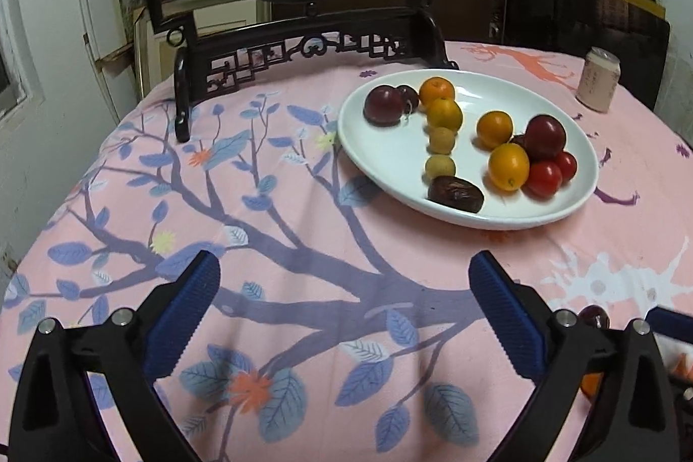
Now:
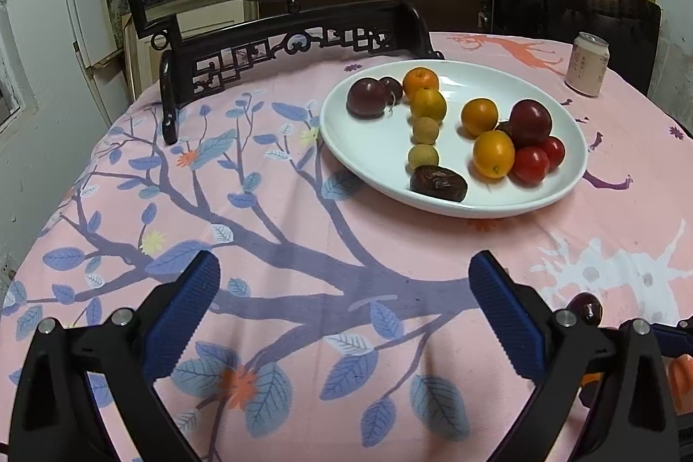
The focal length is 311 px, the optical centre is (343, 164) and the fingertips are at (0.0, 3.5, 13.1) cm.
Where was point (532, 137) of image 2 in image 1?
[547, 152]
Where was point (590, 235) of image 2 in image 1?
[598, 250]
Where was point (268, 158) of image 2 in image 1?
[284, 161]
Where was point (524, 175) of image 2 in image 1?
[537, 189]
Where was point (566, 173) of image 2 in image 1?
[577, 188]
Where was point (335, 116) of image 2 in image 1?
[352, 122]
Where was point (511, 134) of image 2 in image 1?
[526, 148]
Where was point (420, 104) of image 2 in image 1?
[437, 113]
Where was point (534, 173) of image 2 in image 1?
[547, 187]
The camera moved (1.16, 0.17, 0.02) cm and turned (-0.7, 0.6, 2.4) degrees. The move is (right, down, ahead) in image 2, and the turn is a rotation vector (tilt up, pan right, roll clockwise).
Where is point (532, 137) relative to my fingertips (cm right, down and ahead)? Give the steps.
In image 1: (547, 152)
Lens distortion: too large to triangulate
Estimated depth: about 21.4 cm
Right of the camera: about 15.1 cm
Down from the camera: about -2.1 cm
From the fingertips = (right, down, depth) - fingertips = (15.1, -2.1, 21.4) - (0.0, 3.5, 13.1) = (15.1, -5.6, 8.3) cm
Between the fingers? no
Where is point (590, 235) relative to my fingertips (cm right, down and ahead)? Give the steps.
In image 1: (598, 250)
Lens distortion: too large to triangulate
Estimated depth: about 18.6 cm
Right of the camera: about 19.9 cm
Down from the camera: about 5.8 cm
From the fingertips = (right, down, depth) - fingertips = (19.9, 5.8, 18.6) - (0.0, 3.5, 13.1) = (19.9, 2.3, 5.5) cm
Between the fingers? no
